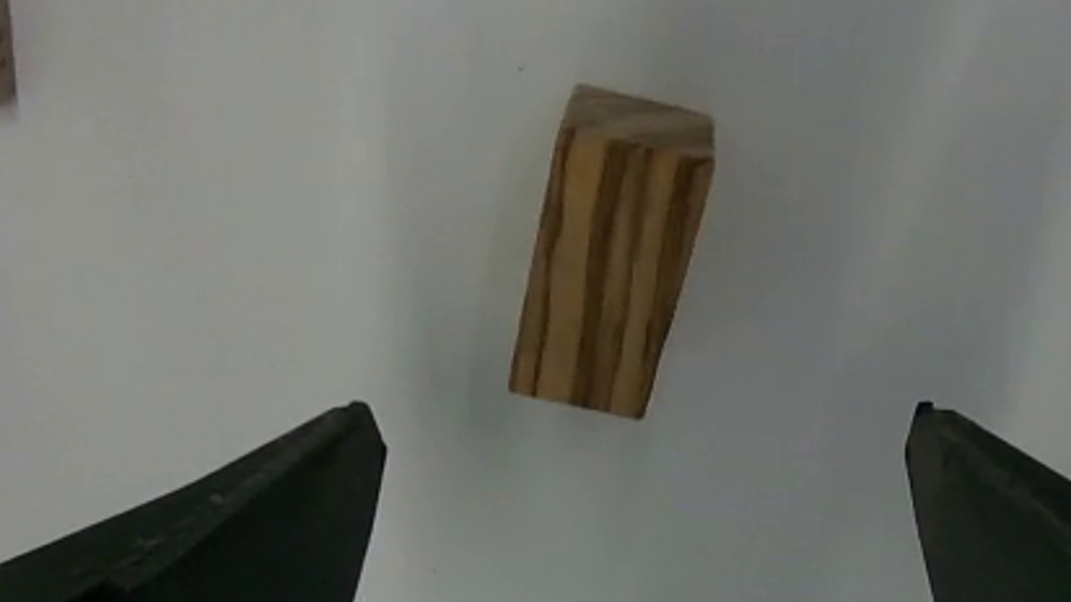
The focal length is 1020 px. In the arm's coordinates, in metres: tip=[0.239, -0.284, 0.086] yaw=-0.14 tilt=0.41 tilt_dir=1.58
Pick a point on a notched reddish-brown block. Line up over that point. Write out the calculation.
Notched reddish-brown block: pixel (631, 175)
Where the gripper would land: (664, 280)
Gap right in the picture ≈ -0.006 m
Gap up in the picture ≈ 0.021 m
Picture right, in the arm's axes = (cos(yaw), sin(yaw)) = (cos(-0.14), sin(-0.14)) = (0.990, -0.140)
Picture up, in the arm's axes = (-sin(yaw), cos(yaw)) = (0.140, 0.990)
Move = gap right · picture right + gap up · picture up = -0.006 · (0.990, -0.140) + 0.021 · (0.140, 0.990) = (-0.003, 0.022) m
Goal = tip + move = (0.239, -0.284) + (-0.003, 0.022) = (0.236, -0.262) m
Distance to move = √((-0.003)² + 0.022²) = 0.022 m
Lined up before the move (within 0.02 m)? 0.022 ≥ 0.02, so no
